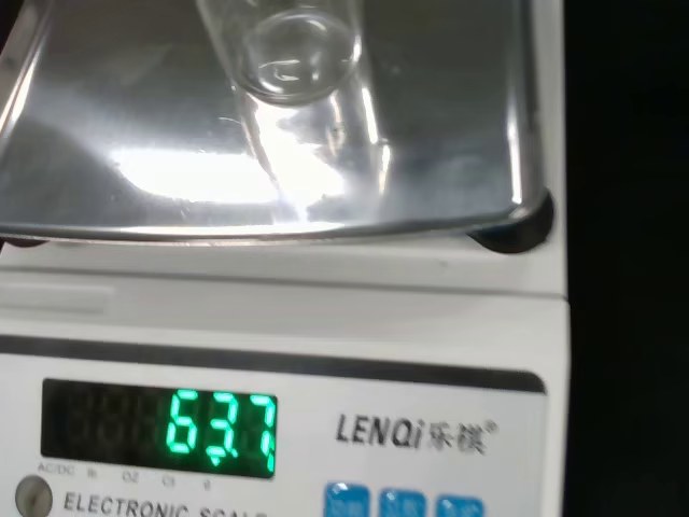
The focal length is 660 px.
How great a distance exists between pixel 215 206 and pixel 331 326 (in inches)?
2.00

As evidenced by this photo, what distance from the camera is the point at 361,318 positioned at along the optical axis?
197mm

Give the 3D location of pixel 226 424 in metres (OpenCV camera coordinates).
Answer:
(-0.036, 0.050, 0.199)

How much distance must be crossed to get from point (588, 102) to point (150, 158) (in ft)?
0.617

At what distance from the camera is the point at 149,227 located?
0.198m

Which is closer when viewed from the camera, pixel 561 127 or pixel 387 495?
pixel 387 495

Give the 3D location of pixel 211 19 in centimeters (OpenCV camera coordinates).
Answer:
(-5.0, -8.8, 24.4)

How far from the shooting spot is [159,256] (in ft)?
0.708

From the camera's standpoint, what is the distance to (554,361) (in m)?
0.185

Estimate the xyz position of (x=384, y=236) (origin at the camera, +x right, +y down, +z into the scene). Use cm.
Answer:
(1.1, -0.7, 18.7)

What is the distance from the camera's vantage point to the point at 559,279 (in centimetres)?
19.6

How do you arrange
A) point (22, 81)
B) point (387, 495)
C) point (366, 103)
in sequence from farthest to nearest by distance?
point (22, 81) → point (366, 103) → point (387, 495)

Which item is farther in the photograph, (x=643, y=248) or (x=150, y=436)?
(x=643, y=248)

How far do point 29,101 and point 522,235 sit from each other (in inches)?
6.92

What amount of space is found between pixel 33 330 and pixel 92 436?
39 mm

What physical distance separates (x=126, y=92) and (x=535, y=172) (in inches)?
5.59

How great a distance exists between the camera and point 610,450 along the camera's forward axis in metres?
0.221

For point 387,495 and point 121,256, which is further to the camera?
point 121,256

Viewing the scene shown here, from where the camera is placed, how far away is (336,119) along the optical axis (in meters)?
0.214

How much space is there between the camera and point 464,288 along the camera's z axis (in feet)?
0.648

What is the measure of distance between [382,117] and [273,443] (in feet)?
0.350

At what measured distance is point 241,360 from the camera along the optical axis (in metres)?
0.199

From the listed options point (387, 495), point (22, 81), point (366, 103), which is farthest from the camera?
point (22, 81)
